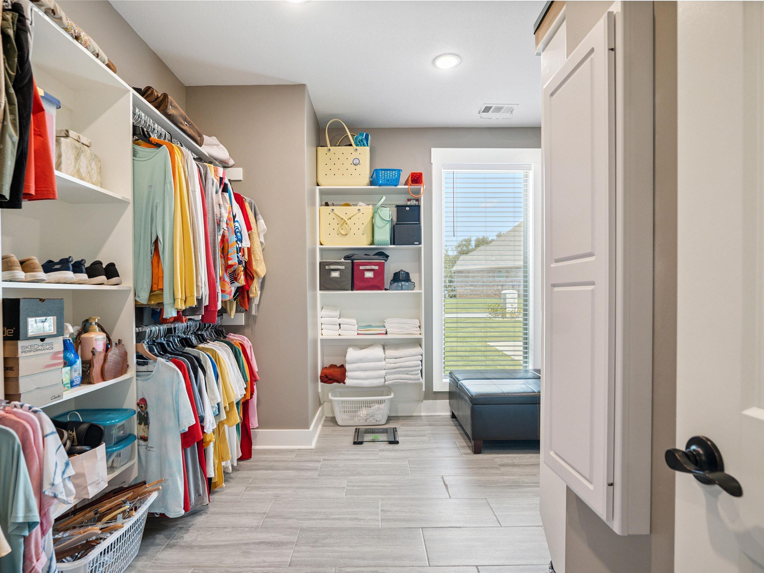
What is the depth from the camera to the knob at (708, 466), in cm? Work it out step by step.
Edges: (664, 455), (742, 490)
Real span parallel to the image plane ≈ 12.4 cm
Span in the image = sqrt((742 - 664)^2 + (490 - 455)^2) = 85 px
Focal length ≈ 400 px
Depth = focal length * real span / span in the image = 400 * 12.4 / 85 = 58.4 cm
